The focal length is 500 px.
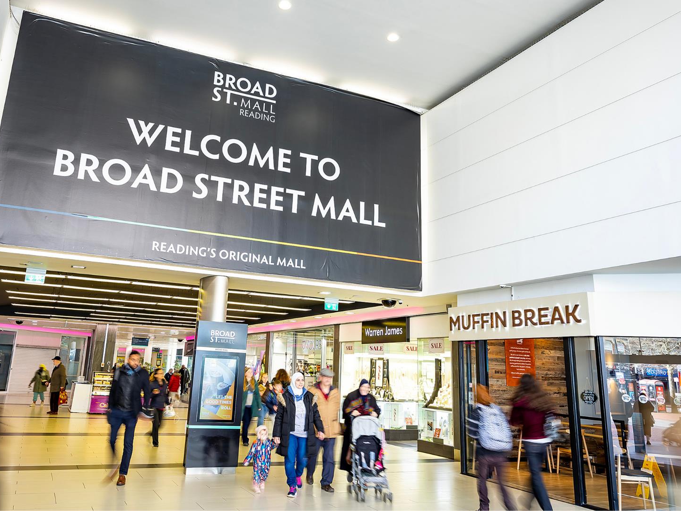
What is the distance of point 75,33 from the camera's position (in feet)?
24.4

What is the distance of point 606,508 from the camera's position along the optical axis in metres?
6.75

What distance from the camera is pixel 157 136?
7698mm

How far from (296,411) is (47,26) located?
6806 mm

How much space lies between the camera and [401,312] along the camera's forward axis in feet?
41.2

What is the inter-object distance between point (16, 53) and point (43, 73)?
434mm

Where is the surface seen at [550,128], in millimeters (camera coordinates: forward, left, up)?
(7939, -3189, 1934)

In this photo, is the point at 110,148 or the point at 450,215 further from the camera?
the point at 450,215

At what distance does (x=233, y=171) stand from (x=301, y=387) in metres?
3.71

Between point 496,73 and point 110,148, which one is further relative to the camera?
point 496,73

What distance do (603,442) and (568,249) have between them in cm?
263

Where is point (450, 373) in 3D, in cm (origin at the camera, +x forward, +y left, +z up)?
(1116, -238, -257)

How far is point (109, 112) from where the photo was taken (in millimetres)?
7437

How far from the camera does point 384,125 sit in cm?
998

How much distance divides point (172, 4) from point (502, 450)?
309 inches

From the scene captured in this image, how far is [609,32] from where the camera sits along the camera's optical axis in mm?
7340

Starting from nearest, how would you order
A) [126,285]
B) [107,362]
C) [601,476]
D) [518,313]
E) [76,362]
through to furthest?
[601,476], [518,313], [126,285], [107,362], [76,362]

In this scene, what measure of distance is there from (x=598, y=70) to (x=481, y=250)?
3097 millimetres

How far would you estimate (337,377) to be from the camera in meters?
14.9

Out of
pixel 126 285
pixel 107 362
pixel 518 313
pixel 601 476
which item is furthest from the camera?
pixel 107 362

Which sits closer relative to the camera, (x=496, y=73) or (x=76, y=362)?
(x=496, y=73)

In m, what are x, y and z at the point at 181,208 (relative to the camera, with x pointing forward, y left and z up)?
(7.61, 2.49, 0.73)

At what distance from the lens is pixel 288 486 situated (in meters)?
6.66
